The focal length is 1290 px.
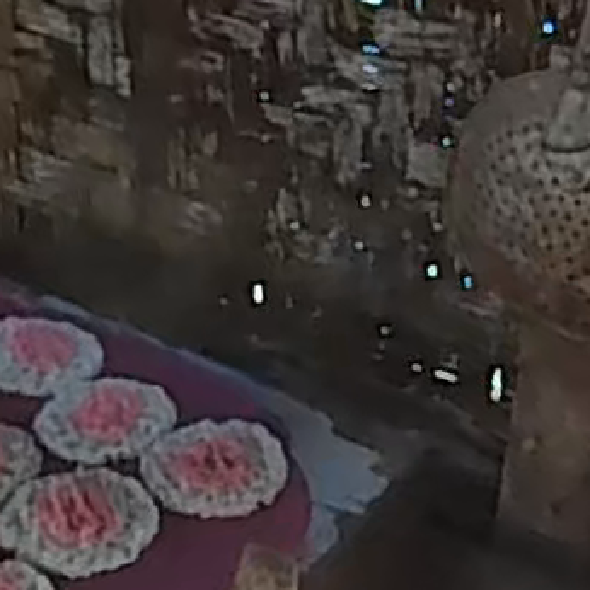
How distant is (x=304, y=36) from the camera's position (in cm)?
95.1

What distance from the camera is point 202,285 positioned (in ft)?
3.679

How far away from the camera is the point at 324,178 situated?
1.014 m

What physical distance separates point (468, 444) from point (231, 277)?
25.0 centimetres

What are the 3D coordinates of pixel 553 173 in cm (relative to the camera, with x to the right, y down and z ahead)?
(13.7, -6.5, 68.0)

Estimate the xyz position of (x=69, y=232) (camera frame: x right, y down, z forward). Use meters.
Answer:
(-0.203, -0.057, 1.179)

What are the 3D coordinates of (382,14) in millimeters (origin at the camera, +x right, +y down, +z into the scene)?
(63, -201, 909)

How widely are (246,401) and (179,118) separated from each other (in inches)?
12.21

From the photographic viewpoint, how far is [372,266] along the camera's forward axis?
103.1 cm

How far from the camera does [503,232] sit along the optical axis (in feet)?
2.387

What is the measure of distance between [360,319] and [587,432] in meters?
0.270

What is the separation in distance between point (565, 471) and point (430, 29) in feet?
1.033

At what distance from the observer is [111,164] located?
1.116 metres

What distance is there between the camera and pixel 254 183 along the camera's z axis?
41.40 inches

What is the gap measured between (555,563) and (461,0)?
1.251 ft

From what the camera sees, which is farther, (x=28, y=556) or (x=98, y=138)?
(x=98, y=138)

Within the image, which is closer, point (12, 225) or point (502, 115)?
point (502, 115)

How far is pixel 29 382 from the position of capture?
82.3 cm

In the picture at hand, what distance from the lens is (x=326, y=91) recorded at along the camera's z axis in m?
0.967

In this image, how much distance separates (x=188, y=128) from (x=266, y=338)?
188 millimetres
